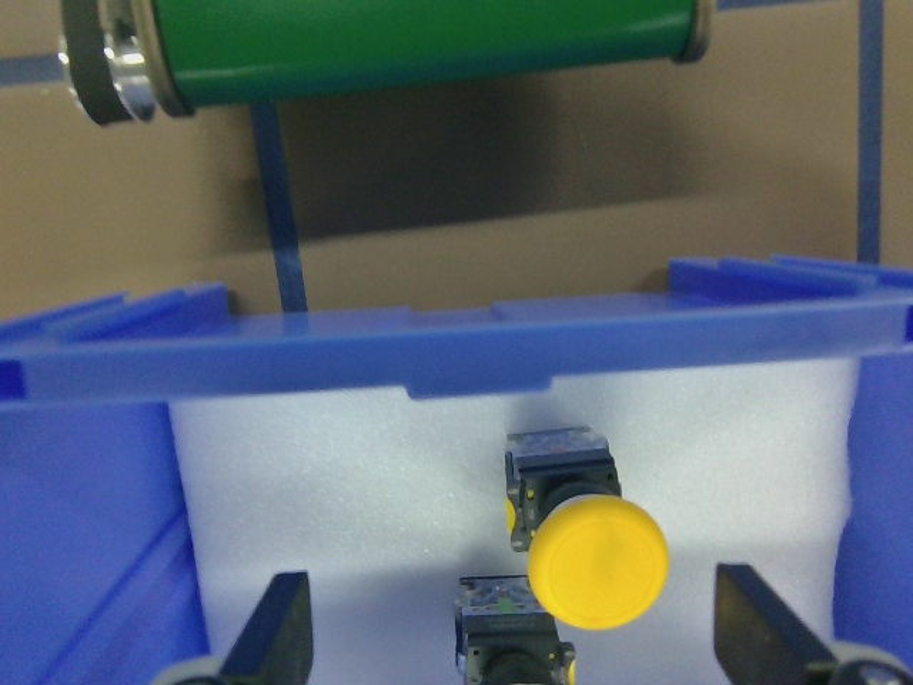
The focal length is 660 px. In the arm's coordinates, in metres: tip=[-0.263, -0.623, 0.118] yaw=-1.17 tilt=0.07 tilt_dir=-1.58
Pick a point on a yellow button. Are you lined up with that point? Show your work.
Yellow button: pixel (597, 550)
Going straight down, the gripper lands at: (473, 456)
Gap right in the picture ≈ 0.029 m
Gap up in the picture ≈ -0.004 m
Picture right, in the arm's axes = (cos(yaw), sin(yaw)) = (cos(-1.17), sin(-1.17)) = (0.390, -0.921)
Picture up, in the arm's axes = (-sin(yaw), cos(yaw)) = (0.921, 0.390)
Move = gap right × picture right + gap up × picture up = 0.029 × (0.390, -0.921) + (-0.004) × (0.921, 0.390) = (0.008, -0.028) m
Target = tip + move = (-0.263, -0.623) + (0.008, -0.028) = (-0.255, -0.651) m
Length of the move = √(0.008² + (-0.028)²) = 0.029 m
Lined up (within 0.02 m)? 0.029 ≥ 0.02, so no
